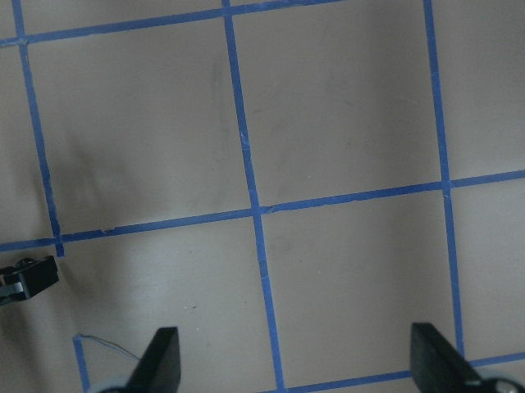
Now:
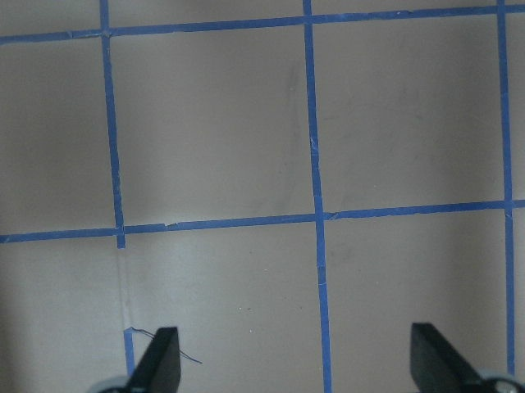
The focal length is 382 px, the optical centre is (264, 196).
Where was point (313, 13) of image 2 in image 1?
[232, 4]
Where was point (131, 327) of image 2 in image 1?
[79, 334]
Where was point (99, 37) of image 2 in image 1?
[16, 45]
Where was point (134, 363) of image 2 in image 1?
[86, 368]
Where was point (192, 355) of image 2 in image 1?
hidden
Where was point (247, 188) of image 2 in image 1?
[181, 188]
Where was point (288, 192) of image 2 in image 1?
[222, 189]
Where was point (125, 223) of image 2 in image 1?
[62, 232]
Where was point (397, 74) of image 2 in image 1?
[323, 61]
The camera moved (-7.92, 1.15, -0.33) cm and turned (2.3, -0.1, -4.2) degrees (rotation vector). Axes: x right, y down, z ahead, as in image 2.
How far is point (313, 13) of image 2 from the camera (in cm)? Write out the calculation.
Match in image 1: (232, 4)
Lens distortion: small
With the camera's turn undone = (232, 4) rotated by (-2.3, 0.1, 4.2) degrees = (247, 21)
Shift in x = 247 − 313 = -66 px
Pixels from centre = 247 − 264 = -17 px
Depth = (focal length × move right − pixels from centre × move ahead) / shift = (382 × (-7.92) − (-17) × (-0.33)) / (-66) = (-3025.44 − 5.61) / (-66) = -3031.05 / (-66) = 45.9 cm
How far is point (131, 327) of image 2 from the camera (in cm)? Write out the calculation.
Match in image 1: (79, 334)
Lens distortion: small
With the camera's turn undone = (79, 334) rotated by (-2.3, 0.1, 4.2) degrees = (67, 337)
Shift in x = 67 − 131 = -64 px
Pixels from centre = 67 − 264 = -197 px
Depth = (focal length × move right − pixels from centre × move ahead) / shift = (382 × (-7.92) − (-197) × (-0.33)) / (-64) = (-3025.44 − 65.01) / (-64) = -3090.45 / (-64) = 48.3 cm
